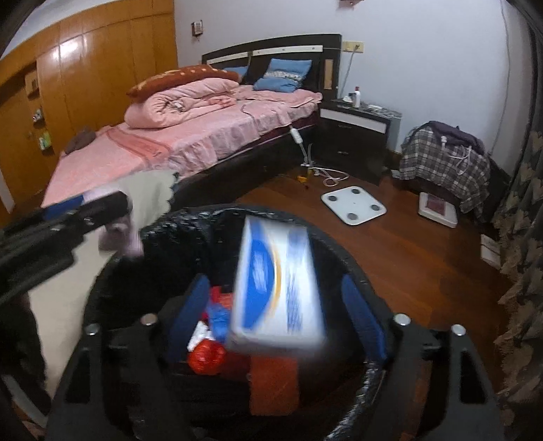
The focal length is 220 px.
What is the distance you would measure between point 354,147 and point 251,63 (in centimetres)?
140.7

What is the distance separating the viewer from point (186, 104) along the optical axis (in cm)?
107.2

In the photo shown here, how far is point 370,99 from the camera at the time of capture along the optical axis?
1.291 meters

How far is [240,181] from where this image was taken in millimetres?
1194

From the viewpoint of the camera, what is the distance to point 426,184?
1.097 metres

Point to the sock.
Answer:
[124,235]

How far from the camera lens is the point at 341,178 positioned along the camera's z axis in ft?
4.439

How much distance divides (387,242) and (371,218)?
0.554 ft

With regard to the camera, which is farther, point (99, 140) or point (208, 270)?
point (99, 140)

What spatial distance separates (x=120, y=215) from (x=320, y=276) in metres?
0.231

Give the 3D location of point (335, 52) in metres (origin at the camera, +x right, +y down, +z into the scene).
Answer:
(0.473, -1.277, 1.204)

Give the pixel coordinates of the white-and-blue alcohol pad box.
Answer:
(279, 287)

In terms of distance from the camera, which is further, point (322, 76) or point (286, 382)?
point (322, 76)

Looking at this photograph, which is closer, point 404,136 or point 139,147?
point 139,147

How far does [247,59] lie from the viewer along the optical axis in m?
1.731

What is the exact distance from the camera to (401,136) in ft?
4.193

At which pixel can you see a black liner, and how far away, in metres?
(191, 217), 0.287 metres

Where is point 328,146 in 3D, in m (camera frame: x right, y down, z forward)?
(0.388, -0.507, 1.376)

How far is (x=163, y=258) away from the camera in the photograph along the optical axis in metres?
0.281

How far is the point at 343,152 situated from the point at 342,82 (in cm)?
62.2
